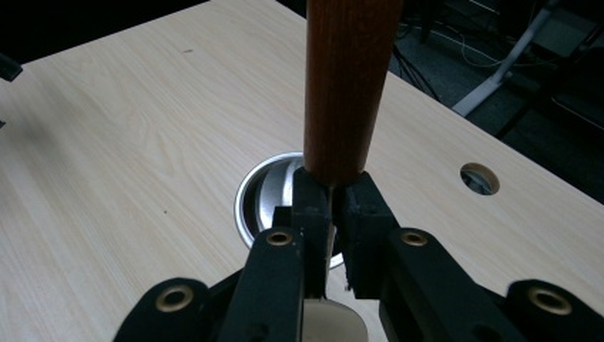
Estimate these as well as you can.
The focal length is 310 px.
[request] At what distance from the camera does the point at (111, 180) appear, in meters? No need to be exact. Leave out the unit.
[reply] 0.34
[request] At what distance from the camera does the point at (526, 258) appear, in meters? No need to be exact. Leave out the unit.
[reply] 0.33
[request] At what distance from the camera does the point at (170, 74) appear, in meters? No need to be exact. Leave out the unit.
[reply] 0.45
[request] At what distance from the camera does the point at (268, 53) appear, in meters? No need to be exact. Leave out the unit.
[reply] 0.50
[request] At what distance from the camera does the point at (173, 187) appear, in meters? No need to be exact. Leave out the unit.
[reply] 0.34
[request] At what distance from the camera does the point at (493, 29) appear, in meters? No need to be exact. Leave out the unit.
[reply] 1.80
